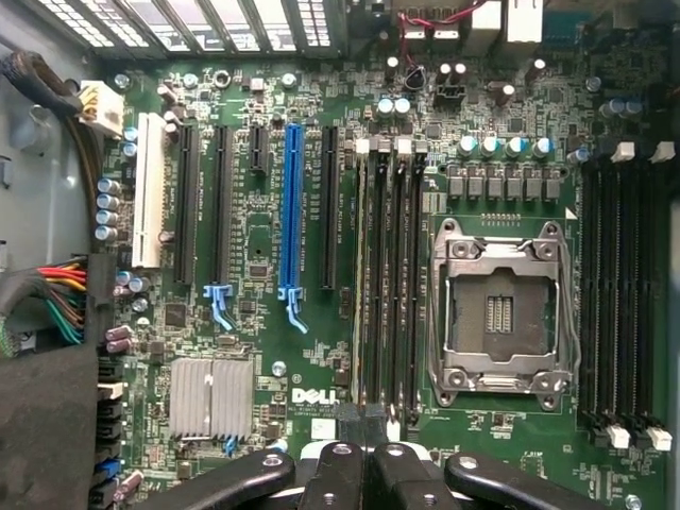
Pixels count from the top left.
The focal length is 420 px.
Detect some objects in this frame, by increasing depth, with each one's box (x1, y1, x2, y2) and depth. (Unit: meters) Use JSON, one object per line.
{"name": "colorful wire bundle", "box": [37, 261, 87, 344], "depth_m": 0.213}
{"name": "black memory slot", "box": [636, 164, 665, 415], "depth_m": 0.226}
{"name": "black memory slot", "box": [579, 164, 599, 416], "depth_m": 0.226}
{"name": "black memory slot", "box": [616, 164, 640, 415], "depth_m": 0.226}
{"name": "black memory slot", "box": [598, 163, 619, 416], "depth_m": 0.226}
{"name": "white power connector", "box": [79, 81, 124, 138], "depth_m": 0.228}
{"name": "blue PCIe slot", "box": [278, 124, 308, 334], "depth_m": 0.228}
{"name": "black PCIe slot", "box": [404, 154, 425, 423], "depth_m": 0.231}
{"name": "silver heatsink", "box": [170, 359, 253, 439], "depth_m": 0.232}
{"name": "white PCI slot", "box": [132, 113, 166, 268], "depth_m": 0.232}
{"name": "black PCIe slot", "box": [249, 126, 269, 174], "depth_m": 0.232}
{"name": "black PCIe slot", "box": [212, 126, 233, 284], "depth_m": 0.233}
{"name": "black PCIe slot", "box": [320, 126, 339, 290], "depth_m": 0.234}
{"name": "black PCIe slot", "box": [174, 125, 200, 285], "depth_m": 0.234}
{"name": "black PCIe slot", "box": [367, 154, 389, 403], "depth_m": 0.235}
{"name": "black memory slot", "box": [386, 164, 407, 405], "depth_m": 0.235}
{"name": "green motherboard", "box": [105, 30, 667, 509], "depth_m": 0.240}

